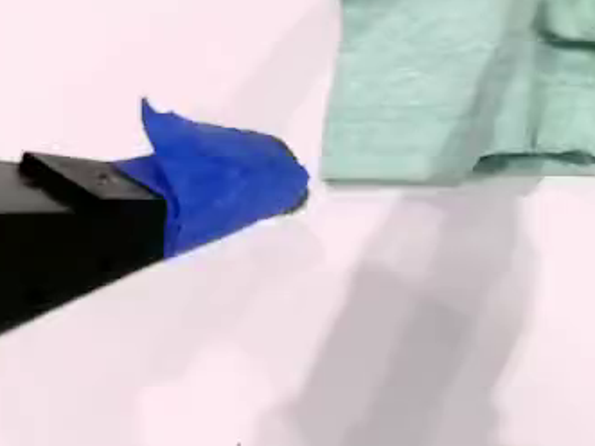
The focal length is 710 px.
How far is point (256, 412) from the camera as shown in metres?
0.153

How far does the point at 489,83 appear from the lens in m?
0.120

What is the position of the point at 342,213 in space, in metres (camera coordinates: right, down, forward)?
(0.009, -0.002, 0.144)

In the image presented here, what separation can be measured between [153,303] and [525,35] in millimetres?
109

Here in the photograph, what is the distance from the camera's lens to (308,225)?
5.86 inches

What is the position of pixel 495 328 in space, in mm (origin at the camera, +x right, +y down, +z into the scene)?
(34, 18, 121)

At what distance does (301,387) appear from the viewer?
0.146m

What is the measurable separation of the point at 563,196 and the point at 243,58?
0.272ft

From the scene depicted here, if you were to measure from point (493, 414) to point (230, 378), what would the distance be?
0.062m

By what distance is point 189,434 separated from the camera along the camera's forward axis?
165mm

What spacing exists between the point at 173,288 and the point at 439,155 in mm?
79

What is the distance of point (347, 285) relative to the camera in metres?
0.142

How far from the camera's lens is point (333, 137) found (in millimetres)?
140

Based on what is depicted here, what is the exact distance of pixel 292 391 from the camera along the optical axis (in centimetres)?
14.8

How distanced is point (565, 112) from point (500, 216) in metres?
0.021

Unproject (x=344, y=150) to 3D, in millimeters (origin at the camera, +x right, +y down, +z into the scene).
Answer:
(9, -14, 139)

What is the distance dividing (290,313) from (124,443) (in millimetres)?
61

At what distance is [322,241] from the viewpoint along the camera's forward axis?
0.481 feet
